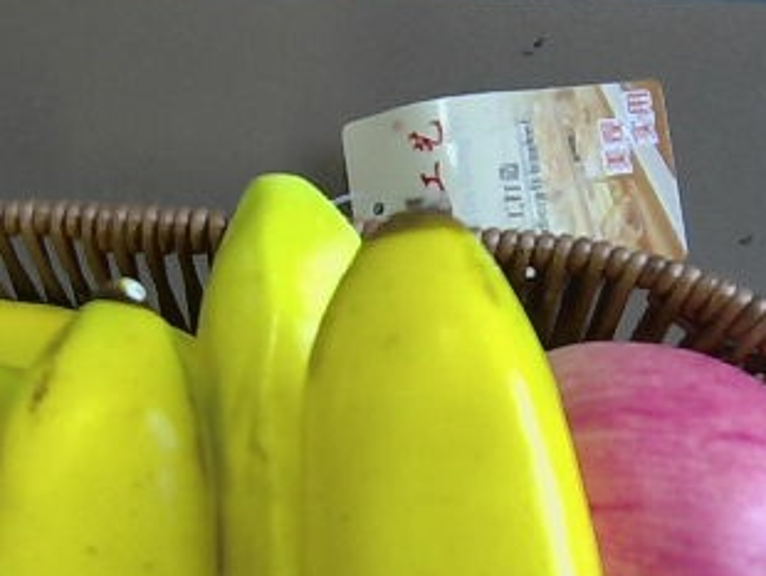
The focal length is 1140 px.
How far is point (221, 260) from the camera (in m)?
0.193
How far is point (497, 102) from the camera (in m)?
0.251
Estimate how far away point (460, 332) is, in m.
0.144
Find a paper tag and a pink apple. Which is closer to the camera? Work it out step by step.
Paper tag: at (562, 161), depth ≈ 25.1 cm
Pink apple: at (747, 545), depth ≈ 16.0 cm
Compare the depths: 16.0 < 25.1
Answer: pink apple
